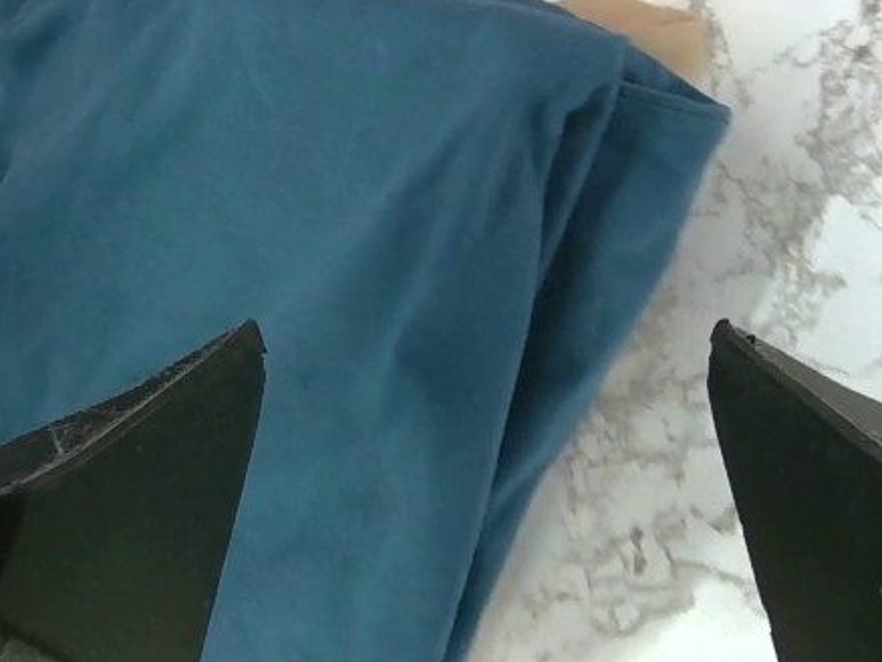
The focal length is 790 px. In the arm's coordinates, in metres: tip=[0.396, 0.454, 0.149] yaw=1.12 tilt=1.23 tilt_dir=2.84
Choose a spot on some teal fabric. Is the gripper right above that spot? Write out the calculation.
Teal fabric: pixel (431, 186)
Going straight down, the gripper lands at: (571, 387)
Gap right in the image: about -0.020 m
Gap up in the image: about 0.044 m
Image right, in the arm's axes = (cos(yaw), sin(yaw)) = (cos(1.12), sin(1.12)) = (0.436, 0.900)
Image up, in the arm's axes = (-sin(yaw), cos(yaw)) = (-0.900, 0.436)
Move = gap right * image right + gap up * image up = -0.020 * (0.436, 0.900) + 0.044 * (-0.900, 0.436) = (-0.048, 0.001) m
Goal = tip + move = (0.396, 0.454) + (-0.048, 0.001) = (0.348, 0.455) m
Length of the move = sqrt((-0.048)^2 + 0.001^2) = 0.048 m
Lined up (within 0.02 m)? 0.048 >= 0.02, so no
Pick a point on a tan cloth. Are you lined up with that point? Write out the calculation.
Tan cloth: pixel (669, 35)
Going straight down, the gripper lands at: (571, 387)
Gap right in the image: about 0.024 m
Gap up in the image: about 0.128 m
Image right, in the arm's axes = (cos(yaw), sin(yaw)) = (cos(1.12), sin(1.12)) = (0.436, 0.900)
Image up, in the arm's axes = (-sin(yaw), cos(yaw)) = (-0.900, 0.436)
Move = gap right * image right + gap up * image up = 0.024 * (0.436, 0.900) + 0.128 * (-0.900, 0.436) = (-0.105, 0.077) m
Goal = tip + move = (0.396, 0.454) + (-0.105, 0.077) = (0.291, 0.531) m
Length of the move = sqrt((-0.105)^2 + 0.077^2) = 0.130 m
Lined up (within 0.02 m)? 0.130 >= 0.02, so no
